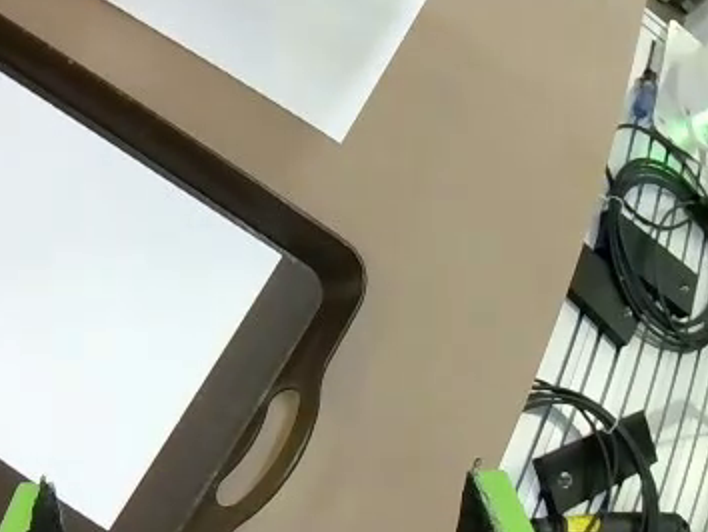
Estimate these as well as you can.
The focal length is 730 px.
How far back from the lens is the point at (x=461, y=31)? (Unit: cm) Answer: Roughly 62.7 cm
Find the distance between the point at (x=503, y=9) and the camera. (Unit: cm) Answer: Roughly 66.0 cm
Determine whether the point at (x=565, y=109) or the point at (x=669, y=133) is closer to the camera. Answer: The point at (x=565, y=109)
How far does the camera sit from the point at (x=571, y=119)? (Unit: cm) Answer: Roughly 64.3 cm
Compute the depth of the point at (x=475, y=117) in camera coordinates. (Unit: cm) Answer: Roughly 59.7 cm
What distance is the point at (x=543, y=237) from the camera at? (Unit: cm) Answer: Roughly 58.3 cm
